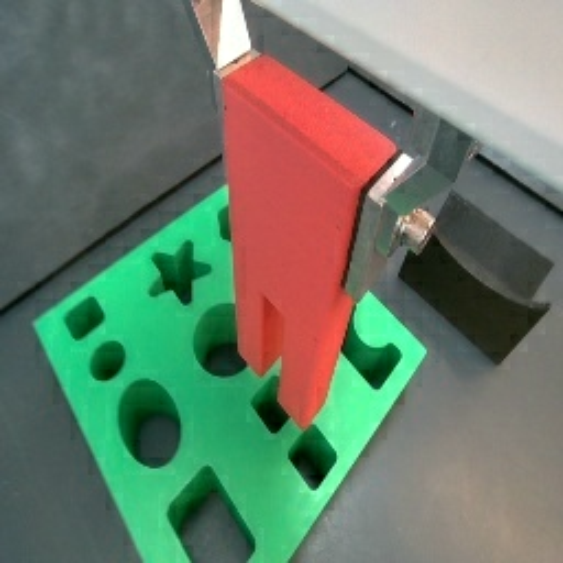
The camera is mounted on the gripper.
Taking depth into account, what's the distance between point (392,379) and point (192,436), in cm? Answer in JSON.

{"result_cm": 15.5}

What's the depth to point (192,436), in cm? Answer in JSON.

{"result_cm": 24.1}

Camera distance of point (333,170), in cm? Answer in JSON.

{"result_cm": 10.8}

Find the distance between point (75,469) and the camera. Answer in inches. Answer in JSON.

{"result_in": 10.7}

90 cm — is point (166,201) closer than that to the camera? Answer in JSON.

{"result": true}

